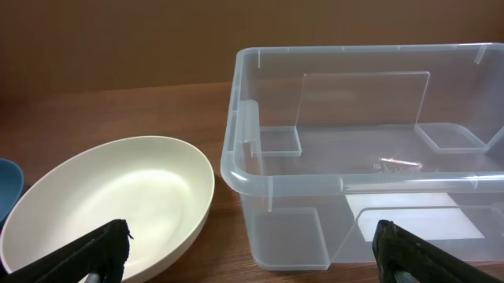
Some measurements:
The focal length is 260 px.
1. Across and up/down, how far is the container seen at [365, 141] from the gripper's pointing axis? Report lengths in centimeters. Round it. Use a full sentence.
In the end effector's frame, pointing the fingers straight at the container seen at [365, 141] calls for a shift of 18 centimeters right and 10 centimeters down.
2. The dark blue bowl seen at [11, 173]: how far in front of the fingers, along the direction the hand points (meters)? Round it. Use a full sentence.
Along the gripper's pointing direction, the dark blue bowl seen at [11, 173] lies ahead of the fingertips by 0.19 meters.
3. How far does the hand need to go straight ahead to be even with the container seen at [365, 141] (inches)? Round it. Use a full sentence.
Along the tool axis, the container seen at [365, 141] sits beyond the tool tip by 12 inches.
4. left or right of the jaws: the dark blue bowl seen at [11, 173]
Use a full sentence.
From the hand's current position, the dark blue bowl seen at [11, 173] is to the left.
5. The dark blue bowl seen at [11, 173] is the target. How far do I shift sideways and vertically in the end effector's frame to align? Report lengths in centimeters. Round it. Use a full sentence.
In the end effector's frame, pointing the fingers straight at the dark blue bowl seen at [11, 173] calls for a shift of 29 centimeters left and 10 centimeters down.
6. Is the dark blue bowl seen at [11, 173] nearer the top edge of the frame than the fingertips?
Yes.
